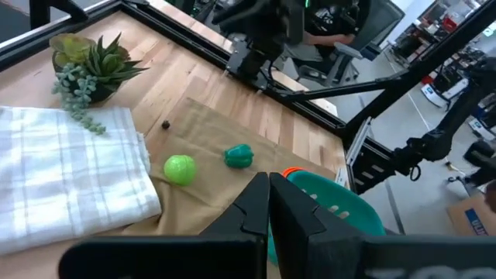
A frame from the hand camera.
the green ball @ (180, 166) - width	1.9 inches
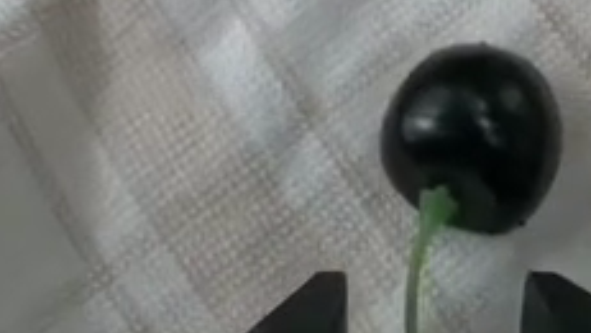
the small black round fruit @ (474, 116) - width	0.9 inches
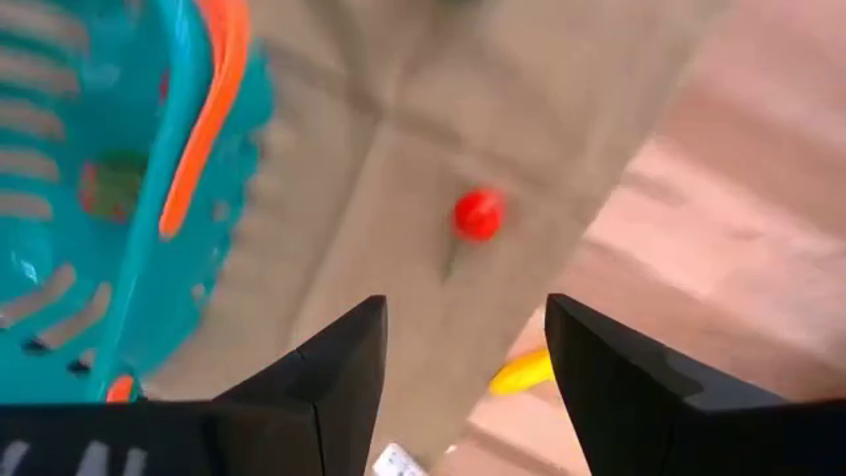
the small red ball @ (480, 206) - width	0.9 inches
